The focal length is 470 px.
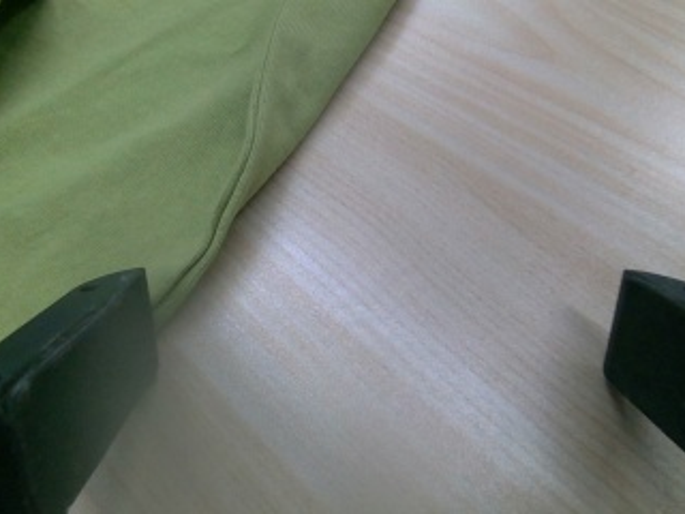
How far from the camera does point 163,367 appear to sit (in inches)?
3.79

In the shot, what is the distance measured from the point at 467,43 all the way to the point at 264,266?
94 mm

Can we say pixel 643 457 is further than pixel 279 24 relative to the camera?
No

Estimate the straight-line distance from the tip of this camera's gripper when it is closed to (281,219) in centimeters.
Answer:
2.7

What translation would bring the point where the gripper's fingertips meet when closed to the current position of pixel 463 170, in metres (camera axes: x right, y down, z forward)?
(0.023, -0.029, 0.007)

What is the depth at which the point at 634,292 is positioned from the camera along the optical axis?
78 millimetres

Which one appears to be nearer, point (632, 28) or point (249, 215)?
point (249, 215)

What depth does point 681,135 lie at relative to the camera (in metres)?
0.126

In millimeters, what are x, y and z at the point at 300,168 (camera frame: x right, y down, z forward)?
(-11, -23, 119)

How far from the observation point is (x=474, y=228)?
11.2 centimetres

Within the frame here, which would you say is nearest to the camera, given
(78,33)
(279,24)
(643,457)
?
(643,457)

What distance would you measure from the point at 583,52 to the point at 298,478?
14.2 cm

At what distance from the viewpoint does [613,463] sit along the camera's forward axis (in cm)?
8.9

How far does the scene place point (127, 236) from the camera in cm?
9.6

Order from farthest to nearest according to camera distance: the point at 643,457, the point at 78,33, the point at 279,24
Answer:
the point at 78,33, the point at 279,24, the point at 643,457

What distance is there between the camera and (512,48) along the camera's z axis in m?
0.141

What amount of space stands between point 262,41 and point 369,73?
3.3 cm

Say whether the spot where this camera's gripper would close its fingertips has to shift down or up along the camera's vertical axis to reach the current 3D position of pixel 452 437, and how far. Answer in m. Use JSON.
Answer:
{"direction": "down", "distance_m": 0.029}

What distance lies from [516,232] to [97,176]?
0.100 metres

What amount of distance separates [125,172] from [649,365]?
117mm

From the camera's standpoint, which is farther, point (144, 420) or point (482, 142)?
point (482, 142)

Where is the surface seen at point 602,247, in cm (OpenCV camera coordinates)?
(6.1, -0.2, 11.0)

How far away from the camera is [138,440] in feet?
0.294

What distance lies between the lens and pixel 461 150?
0.123 m

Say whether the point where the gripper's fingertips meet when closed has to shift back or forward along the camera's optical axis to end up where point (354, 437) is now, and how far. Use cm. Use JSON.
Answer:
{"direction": "back", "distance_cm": 2.2}

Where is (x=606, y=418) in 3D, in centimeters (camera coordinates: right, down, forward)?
(5.3, 3.2, 9.3)

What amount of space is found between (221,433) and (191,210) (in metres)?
0.051
